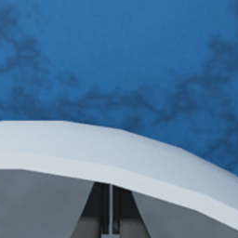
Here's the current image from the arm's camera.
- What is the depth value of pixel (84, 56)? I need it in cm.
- 11.0 cm
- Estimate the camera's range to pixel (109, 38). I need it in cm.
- 10.7 cm
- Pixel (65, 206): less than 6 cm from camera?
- No
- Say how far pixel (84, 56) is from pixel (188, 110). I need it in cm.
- 3.3 cm
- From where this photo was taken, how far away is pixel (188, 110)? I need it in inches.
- 4.5 in
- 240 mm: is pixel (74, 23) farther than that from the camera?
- No
